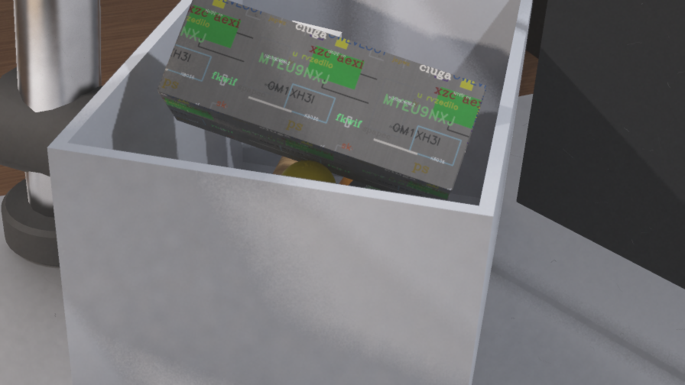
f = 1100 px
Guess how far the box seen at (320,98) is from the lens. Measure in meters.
0.688 meters

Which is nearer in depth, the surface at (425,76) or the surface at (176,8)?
the surface at (425,76)

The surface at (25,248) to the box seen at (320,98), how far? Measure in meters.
0.345 meters

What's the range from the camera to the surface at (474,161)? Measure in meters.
1.011 meters

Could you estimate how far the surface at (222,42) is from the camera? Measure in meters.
0.695 meters

